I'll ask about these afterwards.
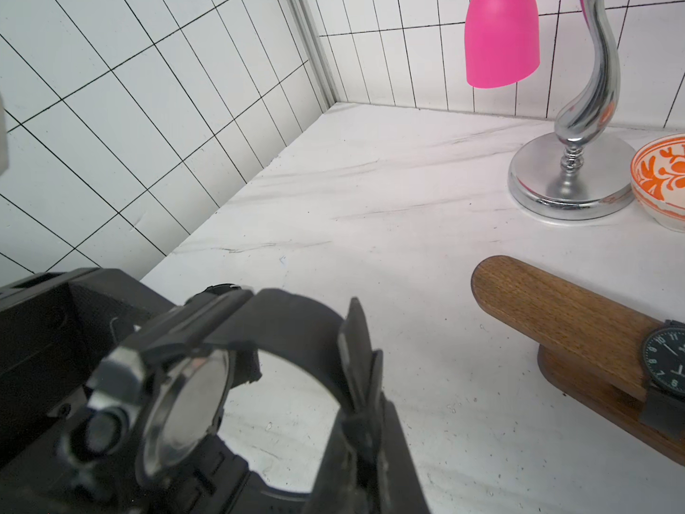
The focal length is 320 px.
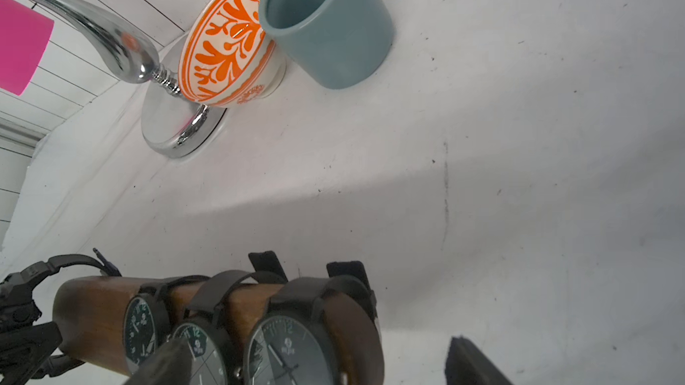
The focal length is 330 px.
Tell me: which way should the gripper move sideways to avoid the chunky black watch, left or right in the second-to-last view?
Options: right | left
left

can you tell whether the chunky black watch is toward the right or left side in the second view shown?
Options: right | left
left

